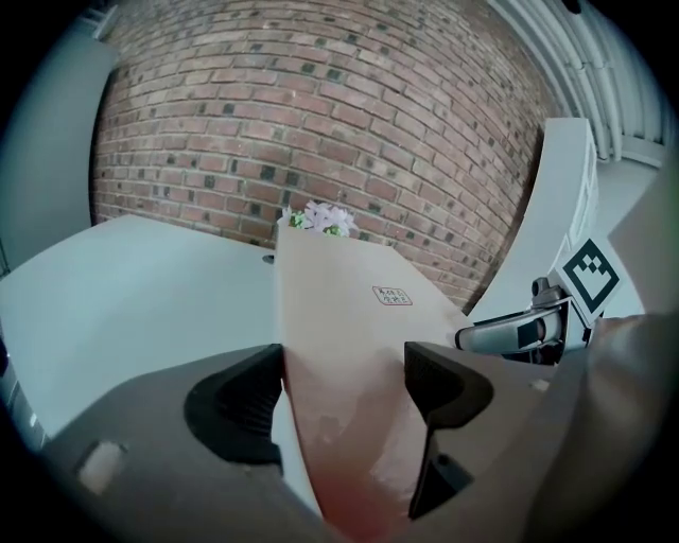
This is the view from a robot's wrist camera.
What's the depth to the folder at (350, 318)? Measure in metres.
Looks like 0.114 metres.

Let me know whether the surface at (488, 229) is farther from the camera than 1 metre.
no

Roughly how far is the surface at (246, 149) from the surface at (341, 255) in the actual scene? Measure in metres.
That's roughly 0.479 metres.

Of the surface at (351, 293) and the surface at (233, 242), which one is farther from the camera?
It's the surface at (233, 242).

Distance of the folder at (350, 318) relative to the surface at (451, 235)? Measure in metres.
About 0.677 metres apart.

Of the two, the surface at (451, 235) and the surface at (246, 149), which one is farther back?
The surface at (451, 235) is further.

